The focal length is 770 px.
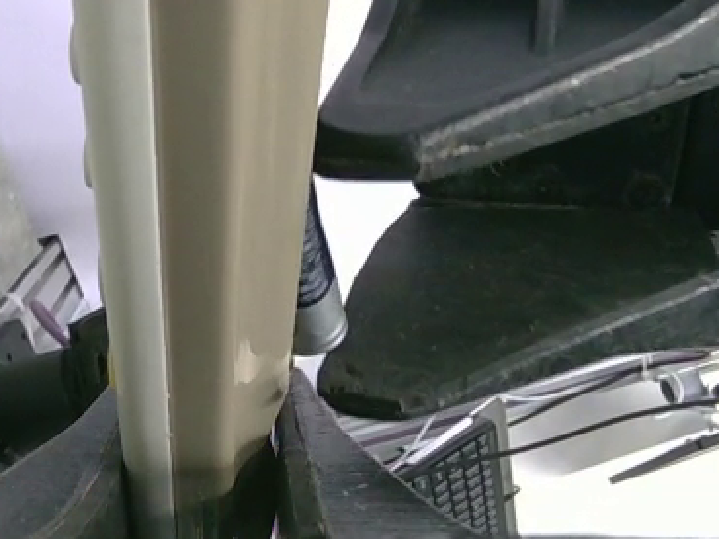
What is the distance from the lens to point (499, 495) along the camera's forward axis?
33.02 inches

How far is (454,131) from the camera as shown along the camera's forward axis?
8.2cm

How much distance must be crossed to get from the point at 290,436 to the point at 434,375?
0.071 feet

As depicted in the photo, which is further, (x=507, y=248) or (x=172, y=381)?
(x=507, y=248)

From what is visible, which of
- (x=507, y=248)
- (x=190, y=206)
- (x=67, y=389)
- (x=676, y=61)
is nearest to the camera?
(x=190, y=206)

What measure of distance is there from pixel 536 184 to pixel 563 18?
5.1cm

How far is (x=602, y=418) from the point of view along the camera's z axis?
846mm

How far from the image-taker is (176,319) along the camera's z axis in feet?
0.278

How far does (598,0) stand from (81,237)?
691 mm

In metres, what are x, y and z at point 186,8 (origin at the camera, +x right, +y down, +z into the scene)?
(-0.015, -0.023, 0.067)

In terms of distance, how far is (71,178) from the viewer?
0.716 meters

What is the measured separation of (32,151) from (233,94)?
70.2 cm

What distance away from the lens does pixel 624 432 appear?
0.873 m

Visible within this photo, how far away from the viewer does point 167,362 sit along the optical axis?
88mm

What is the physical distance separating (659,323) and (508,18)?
0.051 metres

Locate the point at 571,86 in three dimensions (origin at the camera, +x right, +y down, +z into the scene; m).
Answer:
(0.023, -0.020, 0.090)

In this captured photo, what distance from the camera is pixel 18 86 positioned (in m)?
0.680

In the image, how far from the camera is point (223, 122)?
2.88 inches

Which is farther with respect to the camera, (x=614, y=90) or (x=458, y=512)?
(x=458, y=512)

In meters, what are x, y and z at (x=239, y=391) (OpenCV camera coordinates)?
(-0.015, 0.015, 0.095)

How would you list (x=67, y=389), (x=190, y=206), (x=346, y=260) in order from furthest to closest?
(x=346, y=260) → (x=67, y=389) → (x=190, y=206)

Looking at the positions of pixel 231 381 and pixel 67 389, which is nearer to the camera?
pixel 231 381

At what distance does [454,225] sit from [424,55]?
48 millimetres
